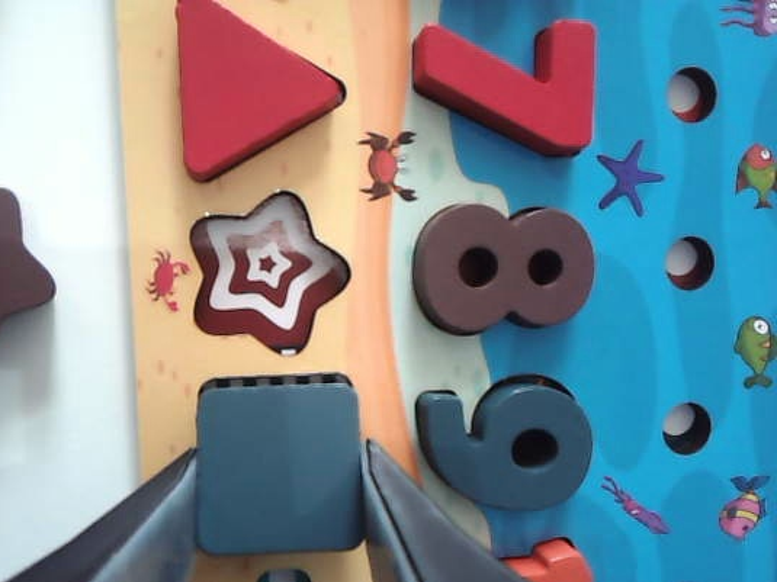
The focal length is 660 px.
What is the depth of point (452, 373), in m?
0.148
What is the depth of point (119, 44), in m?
0.133
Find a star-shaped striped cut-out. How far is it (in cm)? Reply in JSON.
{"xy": [267, 273], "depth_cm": 14.5}
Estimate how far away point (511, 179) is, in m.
0.146
